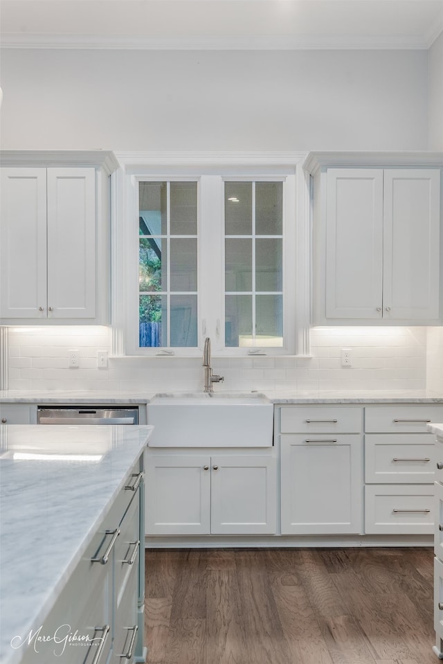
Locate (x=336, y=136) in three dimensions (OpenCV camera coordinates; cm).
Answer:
(83, -141, 369)

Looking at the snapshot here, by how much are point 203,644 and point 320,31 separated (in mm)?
3778

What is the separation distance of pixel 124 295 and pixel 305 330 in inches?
51.8

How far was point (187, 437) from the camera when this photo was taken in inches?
121

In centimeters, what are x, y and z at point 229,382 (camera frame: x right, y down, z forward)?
(6, 36, 366)

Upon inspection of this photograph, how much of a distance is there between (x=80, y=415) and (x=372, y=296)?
1.99 m

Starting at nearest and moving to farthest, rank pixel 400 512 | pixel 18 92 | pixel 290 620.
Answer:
pixel 290 620
pixel 400 512
pixel 18 92

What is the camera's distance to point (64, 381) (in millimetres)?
3656

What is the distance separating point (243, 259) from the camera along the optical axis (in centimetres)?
373

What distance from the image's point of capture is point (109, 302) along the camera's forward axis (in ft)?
11.9

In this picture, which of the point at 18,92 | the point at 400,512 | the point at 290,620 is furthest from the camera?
the point at 18,92

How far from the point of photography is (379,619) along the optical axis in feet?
7.70

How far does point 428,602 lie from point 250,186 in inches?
110

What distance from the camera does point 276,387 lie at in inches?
144

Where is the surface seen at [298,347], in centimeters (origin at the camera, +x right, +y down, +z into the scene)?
(55, 11, 368)

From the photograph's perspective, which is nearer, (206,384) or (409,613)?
(409,613)

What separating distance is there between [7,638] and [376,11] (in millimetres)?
3922

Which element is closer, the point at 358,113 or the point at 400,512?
the point at 400,512

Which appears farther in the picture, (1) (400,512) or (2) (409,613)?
(1) (400,512)

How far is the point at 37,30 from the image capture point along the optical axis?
3.58m

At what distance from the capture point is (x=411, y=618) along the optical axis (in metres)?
2.35

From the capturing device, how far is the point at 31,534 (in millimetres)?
976

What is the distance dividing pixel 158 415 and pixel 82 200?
1.47 meters
